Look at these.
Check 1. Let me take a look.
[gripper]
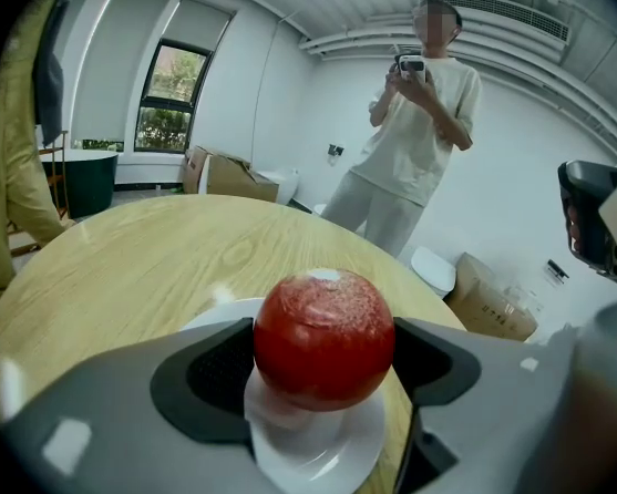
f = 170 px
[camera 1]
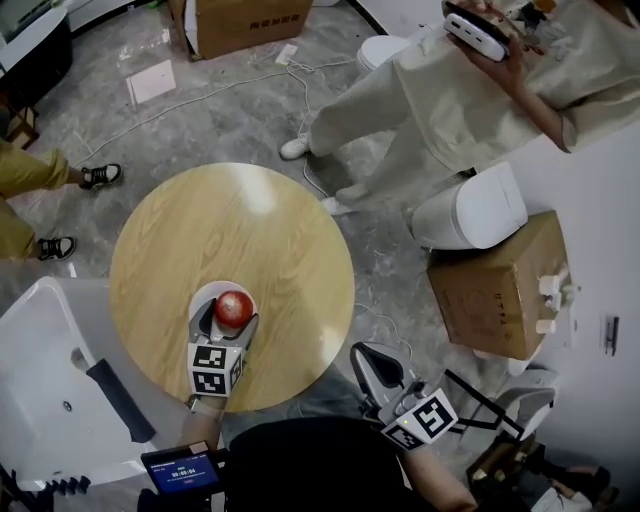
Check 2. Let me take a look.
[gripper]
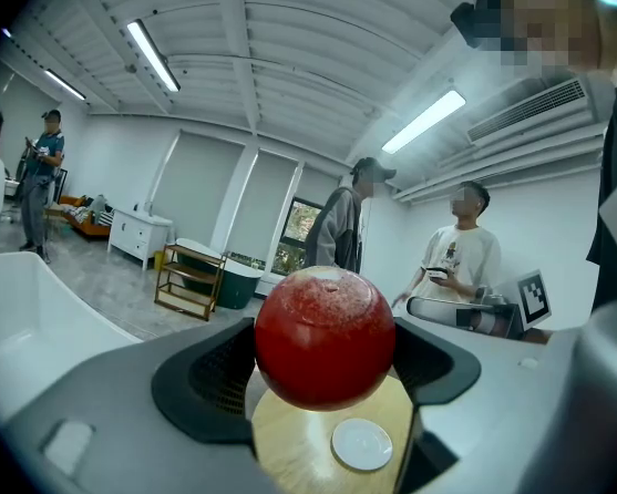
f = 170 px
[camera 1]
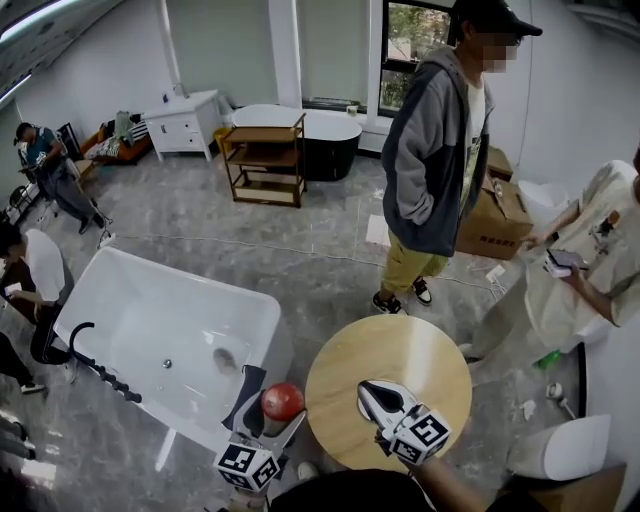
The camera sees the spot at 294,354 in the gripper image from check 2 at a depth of 2.5 inches.
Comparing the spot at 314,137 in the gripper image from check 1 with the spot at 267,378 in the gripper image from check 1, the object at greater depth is the spot at 314,137 in the gripper image from check 1.
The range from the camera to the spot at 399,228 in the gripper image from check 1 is 23.4 inches.
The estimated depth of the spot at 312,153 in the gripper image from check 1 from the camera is 89.8 inches.
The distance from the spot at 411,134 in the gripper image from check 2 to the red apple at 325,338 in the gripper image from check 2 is 81.5 inches.
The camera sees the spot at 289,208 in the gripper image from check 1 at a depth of 14.8 inches.
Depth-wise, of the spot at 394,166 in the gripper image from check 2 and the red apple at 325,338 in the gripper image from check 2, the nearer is the red apple at 325,338 in the gripper image from check 2.
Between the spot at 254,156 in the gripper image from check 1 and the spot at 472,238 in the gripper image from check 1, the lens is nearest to the spot at 472,238 in the gripper image from check 1.
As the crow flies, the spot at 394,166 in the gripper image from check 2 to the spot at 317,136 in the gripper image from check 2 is 55.8 inches.
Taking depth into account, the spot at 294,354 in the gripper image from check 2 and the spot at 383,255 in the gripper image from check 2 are 128.2 inches apart.
